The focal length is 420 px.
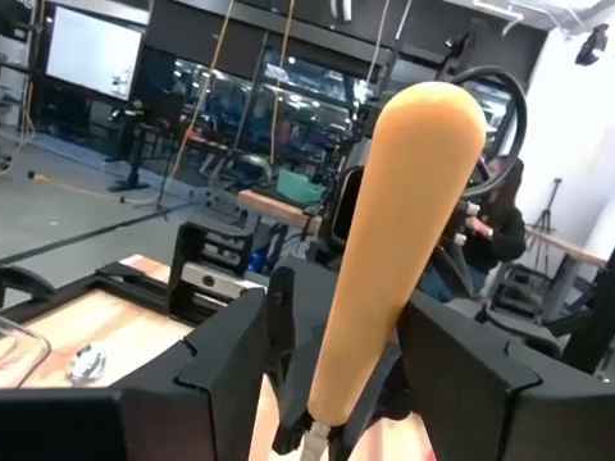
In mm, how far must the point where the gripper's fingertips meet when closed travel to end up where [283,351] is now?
83

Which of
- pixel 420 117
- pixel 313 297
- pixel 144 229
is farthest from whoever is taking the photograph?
pixel 144 229

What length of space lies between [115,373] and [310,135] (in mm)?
4263

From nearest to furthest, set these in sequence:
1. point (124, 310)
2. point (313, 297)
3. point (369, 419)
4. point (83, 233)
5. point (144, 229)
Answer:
1. point (369, 419)
2. point (313, 297)
3. point (124, 310)
4. point (83, 233)
5. point (144, 229)

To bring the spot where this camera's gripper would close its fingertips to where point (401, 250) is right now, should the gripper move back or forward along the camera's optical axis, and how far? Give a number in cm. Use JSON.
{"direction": "back", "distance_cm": 2.4}

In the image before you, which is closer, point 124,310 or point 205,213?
point 124,310

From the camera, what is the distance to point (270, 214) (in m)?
1.97

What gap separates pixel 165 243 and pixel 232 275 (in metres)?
3.27

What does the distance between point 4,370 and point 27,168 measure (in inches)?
169.25

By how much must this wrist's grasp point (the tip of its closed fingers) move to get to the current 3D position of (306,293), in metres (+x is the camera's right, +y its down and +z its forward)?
(-0.007, 0.007, 0.067)

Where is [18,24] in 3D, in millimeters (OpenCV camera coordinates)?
(-2364, -1682, 3294)

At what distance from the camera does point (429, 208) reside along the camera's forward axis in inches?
3.11

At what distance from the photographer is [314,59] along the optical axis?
175.52 inches

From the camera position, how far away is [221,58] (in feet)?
14.58

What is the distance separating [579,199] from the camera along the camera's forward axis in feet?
15.36

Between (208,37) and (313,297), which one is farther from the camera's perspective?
(208,37)

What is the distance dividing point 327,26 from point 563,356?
4.46 metres

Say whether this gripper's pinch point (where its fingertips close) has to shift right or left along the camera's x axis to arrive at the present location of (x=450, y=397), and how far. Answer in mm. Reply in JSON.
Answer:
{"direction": "right", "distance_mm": 20}

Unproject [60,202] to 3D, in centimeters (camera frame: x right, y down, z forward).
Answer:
(-207.9, -23.2, 340.9)

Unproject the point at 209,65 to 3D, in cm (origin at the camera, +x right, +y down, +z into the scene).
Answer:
(-106.4, -178.2, 446.2)

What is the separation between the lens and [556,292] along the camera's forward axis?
151.40 inches

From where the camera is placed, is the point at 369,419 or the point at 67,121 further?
the point at 67,121

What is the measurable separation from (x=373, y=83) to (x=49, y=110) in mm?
3681

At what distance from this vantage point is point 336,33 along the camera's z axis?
4.41m

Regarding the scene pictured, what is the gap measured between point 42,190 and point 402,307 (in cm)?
422.5

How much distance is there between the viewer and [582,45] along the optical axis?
440.8 centimetres

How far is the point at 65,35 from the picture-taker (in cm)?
445.7
